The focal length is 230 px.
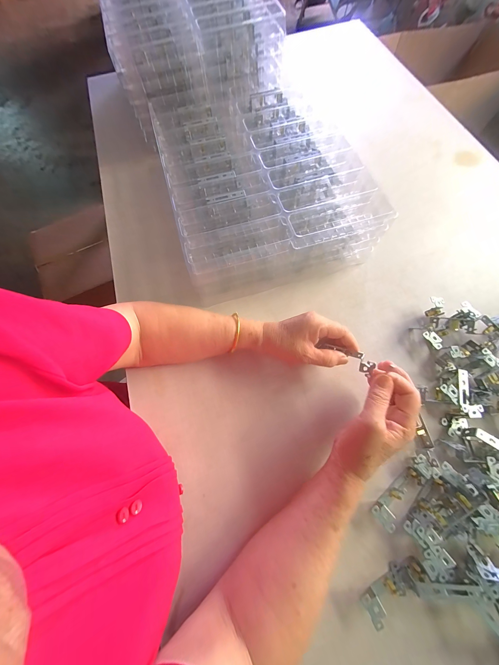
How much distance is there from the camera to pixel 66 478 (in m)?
0.183

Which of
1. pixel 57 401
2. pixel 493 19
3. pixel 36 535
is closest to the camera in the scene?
pixel 36 535

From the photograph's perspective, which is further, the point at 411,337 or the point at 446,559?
the point at 411,337

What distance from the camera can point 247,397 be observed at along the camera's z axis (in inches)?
14.83

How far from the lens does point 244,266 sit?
1.217ft

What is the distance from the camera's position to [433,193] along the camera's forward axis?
507 millimetres

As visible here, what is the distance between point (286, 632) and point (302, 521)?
0.297 ft

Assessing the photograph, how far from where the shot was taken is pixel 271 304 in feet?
1.410

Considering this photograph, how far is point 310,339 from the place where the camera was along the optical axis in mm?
321

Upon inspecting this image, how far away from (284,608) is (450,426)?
32.1 cm

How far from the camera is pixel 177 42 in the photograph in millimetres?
447

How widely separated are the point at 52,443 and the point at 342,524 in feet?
0.982

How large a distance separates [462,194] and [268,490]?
2.359 feet

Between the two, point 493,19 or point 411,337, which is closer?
point 411,337

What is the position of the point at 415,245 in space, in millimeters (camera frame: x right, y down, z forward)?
(340, -179, 465)

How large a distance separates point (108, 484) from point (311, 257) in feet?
1.424

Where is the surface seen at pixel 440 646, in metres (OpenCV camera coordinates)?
(0.229, 0.376, 0.271)

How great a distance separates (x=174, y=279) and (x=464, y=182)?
681 millimetres

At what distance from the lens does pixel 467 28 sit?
139.1 centimetres

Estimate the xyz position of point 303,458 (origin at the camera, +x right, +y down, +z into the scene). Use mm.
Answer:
(79, 185, 333)

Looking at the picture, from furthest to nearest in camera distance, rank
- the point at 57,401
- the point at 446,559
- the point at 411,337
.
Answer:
the point at 411,337 → the point at 446,559 → the point at 57,401

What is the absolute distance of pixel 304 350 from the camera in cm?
31.9

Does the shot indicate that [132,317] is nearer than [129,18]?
Yes
